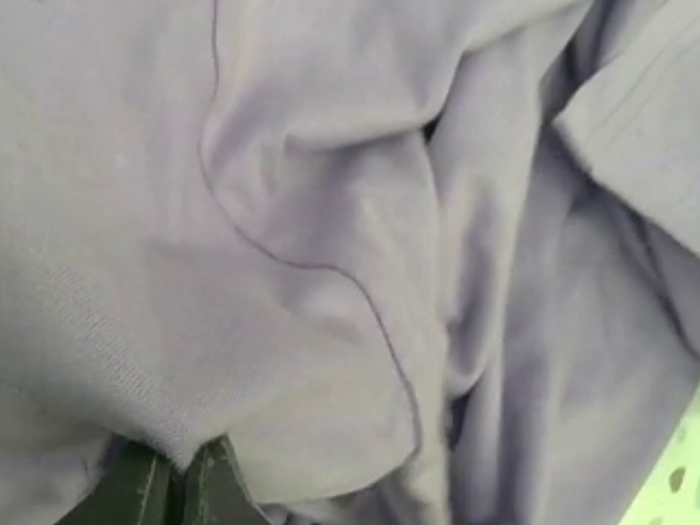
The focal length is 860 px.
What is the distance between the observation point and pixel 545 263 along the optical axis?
0.943ft

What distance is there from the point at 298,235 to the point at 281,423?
2.31 inches

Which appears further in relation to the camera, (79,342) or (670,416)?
(670,416)

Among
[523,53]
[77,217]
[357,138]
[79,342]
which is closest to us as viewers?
[79,342]

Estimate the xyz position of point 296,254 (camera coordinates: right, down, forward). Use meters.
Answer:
(-0.014, -0.002, 0.223)

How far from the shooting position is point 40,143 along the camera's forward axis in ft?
0.623

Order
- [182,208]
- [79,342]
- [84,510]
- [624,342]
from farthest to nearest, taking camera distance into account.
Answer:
1. [624,342]
2. [182,208]
3. [79,342]
4. [84,510]

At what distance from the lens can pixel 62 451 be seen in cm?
19.0

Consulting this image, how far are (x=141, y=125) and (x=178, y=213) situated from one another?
2.4 cm

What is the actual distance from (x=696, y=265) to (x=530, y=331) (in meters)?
0.081

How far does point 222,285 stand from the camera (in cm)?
20.6

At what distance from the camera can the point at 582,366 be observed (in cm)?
31.1

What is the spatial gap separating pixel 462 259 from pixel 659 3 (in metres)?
0.119

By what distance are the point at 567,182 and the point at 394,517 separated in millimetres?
137

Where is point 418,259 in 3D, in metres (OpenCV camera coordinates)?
(0.018, -0.001, 0.232)

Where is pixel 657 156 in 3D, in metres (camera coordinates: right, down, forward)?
(0.100, -0.034, 0.298)

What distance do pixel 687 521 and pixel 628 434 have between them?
6.8cm

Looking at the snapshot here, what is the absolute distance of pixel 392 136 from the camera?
0.243 m

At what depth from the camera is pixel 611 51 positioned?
291 mm

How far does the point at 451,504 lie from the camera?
238 millimetres

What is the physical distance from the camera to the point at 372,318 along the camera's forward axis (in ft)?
0.717

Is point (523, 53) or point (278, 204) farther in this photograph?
point (523, 53)
